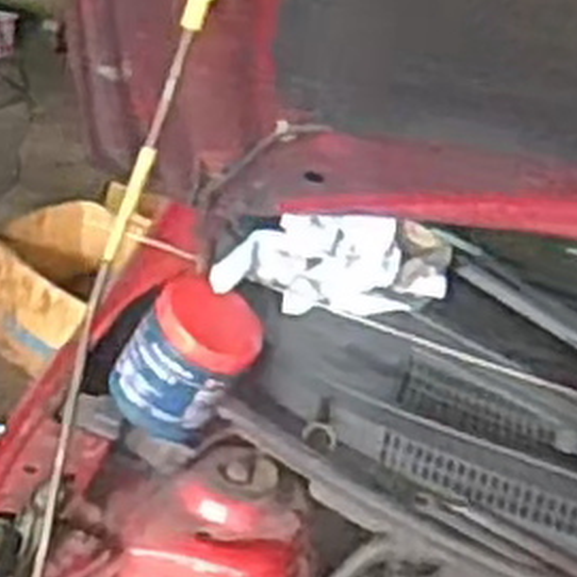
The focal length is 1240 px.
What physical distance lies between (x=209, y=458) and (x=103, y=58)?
14.86 inches

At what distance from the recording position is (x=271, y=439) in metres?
1.058

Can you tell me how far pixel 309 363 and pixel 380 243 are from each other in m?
0.122

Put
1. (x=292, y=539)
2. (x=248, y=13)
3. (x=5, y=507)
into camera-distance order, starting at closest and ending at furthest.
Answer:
1. (x=248, y=13)
2. (x=5, y=507)
3. (x=292, y=539)

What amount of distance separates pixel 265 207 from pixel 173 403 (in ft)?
0.611

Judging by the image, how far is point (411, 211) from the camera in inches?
40.78

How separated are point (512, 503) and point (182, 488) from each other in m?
0.277

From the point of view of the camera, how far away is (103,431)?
105.9 cm

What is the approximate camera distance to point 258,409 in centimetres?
105.9

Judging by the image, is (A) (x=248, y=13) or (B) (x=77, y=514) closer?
(A) (x=248, y=13)

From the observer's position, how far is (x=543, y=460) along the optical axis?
1.022 meters

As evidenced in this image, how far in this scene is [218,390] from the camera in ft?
3.451

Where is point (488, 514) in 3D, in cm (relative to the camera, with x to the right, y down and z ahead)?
(15.8, 17.8, 103.7)

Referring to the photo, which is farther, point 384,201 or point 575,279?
point 575,279

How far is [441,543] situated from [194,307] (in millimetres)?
274

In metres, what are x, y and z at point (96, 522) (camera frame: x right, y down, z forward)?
(-0.162, 0.197, 1.067)

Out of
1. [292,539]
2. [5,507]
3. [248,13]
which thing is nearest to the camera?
[248,13]

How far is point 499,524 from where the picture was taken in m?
1.034

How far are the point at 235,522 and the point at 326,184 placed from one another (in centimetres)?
30.3

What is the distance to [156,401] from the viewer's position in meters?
1.048

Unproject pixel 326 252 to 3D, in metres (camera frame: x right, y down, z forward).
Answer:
(0.034, -0.033, 1.114)

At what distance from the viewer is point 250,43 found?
827 millimetres

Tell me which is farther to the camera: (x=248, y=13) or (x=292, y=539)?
(x=292, y=539)
